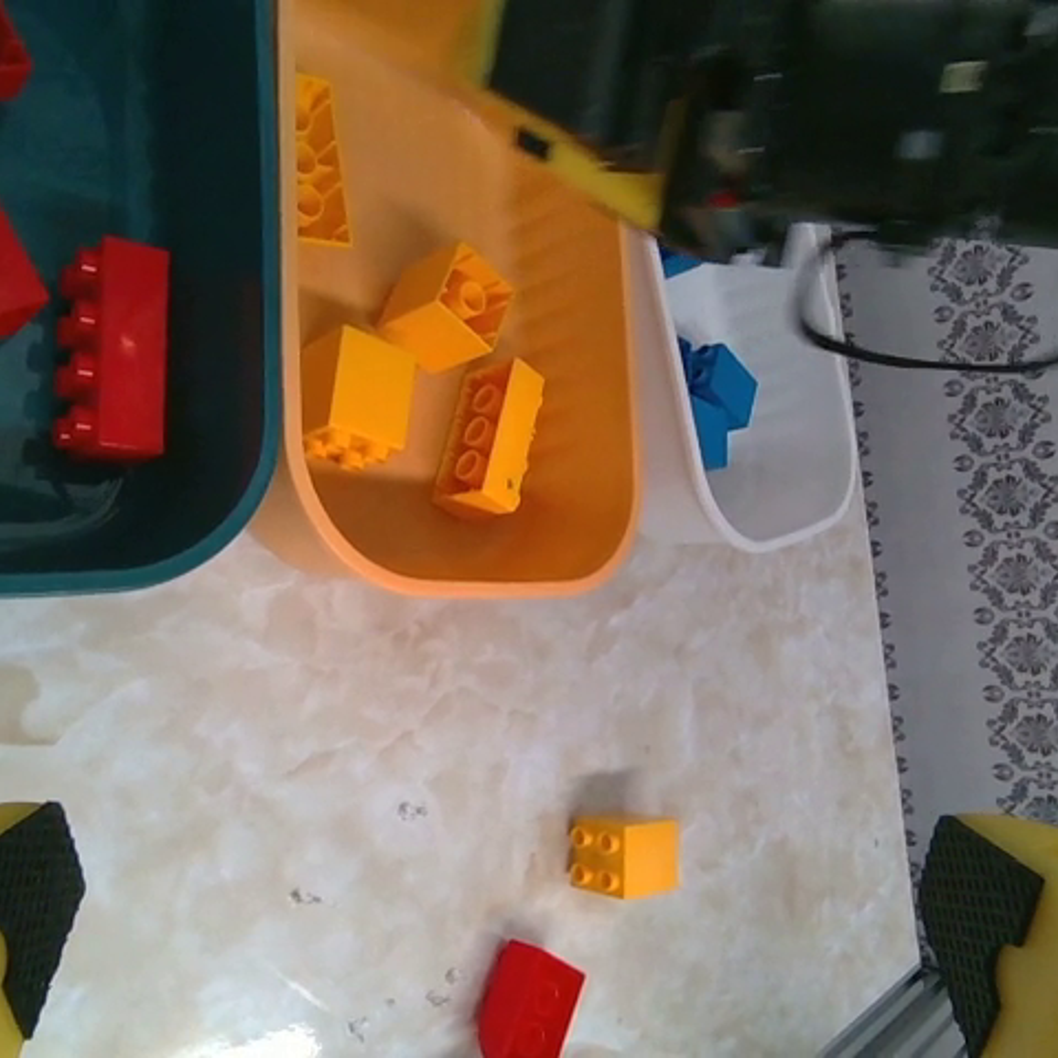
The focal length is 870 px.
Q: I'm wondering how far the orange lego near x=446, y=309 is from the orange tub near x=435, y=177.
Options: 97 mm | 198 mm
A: 97 mm
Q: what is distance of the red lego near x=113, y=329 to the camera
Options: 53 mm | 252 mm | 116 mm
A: 252 mm
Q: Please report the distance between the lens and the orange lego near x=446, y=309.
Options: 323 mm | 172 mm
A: 323 mm
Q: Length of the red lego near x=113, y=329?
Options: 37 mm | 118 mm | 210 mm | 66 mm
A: 66 mm
